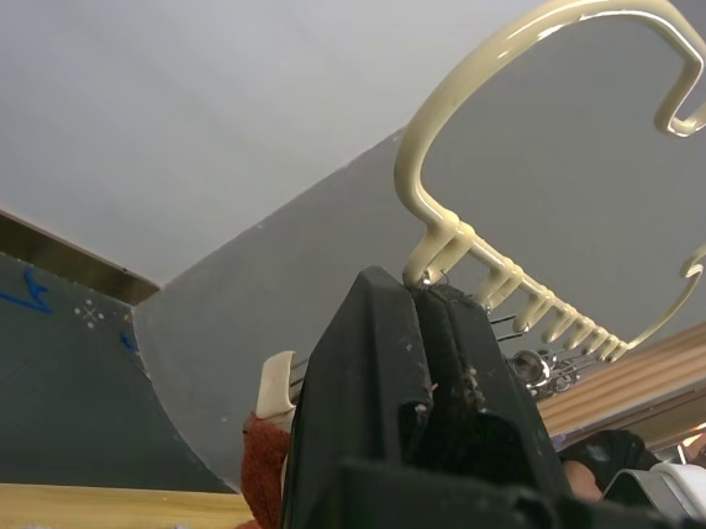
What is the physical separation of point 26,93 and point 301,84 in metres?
0.40

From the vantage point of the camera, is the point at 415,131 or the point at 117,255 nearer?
the point at 415,131

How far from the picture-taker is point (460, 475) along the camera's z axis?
2.61 inches

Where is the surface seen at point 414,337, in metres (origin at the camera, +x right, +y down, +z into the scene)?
(0.009, 0.011, 0.072)

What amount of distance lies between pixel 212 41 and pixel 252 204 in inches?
12.68

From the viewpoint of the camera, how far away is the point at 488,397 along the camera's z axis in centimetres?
6.5

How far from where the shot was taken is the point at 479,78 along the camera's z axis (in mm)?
74

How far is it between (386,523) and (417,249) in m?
0.05

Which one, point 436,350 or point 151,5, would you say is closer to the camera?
point 436,350

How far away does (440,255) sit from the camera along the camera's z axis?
0.298ft

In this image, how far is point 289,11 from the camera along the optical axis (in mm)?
723

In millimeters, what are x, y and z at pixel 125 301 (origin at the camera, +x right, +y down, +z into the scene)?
(-501, 82, 1073)

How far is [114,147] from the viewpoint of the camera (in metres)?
0.80

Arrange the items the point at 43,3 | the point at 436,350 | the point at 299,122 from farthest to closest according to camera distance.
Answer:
the point at 299,122 → the point at 43,3 → the point at 436,350

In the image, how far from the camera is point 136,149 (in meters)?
0.81

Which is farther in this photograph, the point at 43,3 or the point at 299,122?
the point at 299,122

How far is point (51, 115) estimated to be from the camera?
73.0cm

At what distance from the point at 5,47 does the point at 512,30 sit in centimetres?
79.9

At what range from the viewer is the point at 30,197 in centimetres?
81.0

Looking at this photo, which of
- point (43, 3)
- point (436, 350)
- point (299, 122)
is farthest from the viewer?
point (299, 122)

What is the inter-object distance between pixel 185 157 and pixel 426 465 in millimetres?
859

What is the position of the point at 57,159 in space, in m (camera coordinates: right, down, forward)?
(-0.474, -0.168, 0.780)

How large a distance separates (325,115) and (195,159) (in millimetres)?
240
